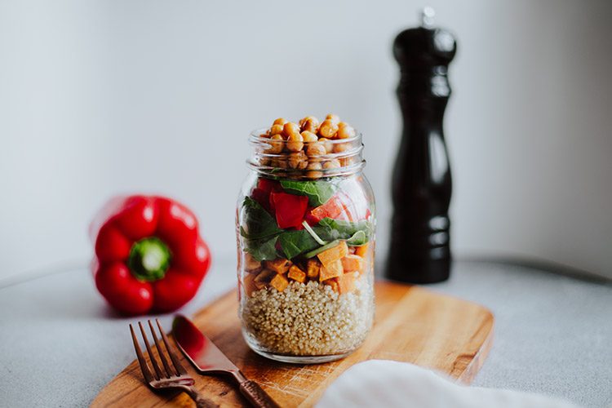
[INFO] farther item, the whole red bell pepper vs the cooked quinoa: whole red bell pepper
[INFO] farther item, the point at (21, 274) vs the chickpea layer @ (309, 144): point at (21, 274)
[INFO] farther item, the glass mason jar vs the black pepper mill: black pepper mill
